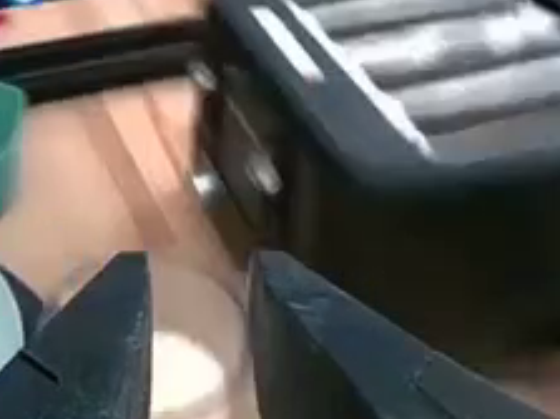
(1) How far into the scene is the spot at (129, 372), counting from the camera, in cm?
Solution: 7.4 cm
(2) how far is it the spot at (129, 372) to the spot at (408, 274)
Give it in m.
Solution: 0.333 m
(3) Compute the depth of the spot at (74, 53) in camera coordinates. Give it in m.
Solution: 0.754 m
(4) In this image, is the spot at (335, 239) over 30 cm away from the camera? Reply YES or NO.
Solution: YES
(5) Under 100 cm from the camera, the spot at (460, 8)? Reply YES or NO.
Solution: YES
